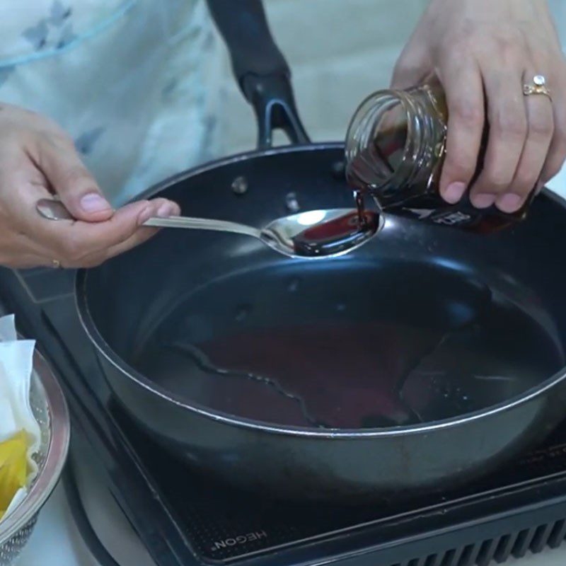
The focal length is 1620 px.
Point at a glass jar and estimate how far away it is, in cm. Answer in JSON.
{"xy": [412, 158], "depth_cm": 83.9}
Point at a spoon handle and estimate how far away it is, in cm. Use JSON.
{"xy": [170, 222], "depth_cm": 79.7}
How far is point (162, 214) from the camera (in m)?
0.789
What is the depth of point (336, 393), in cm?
82.5
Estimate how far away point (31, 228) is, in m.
0.776
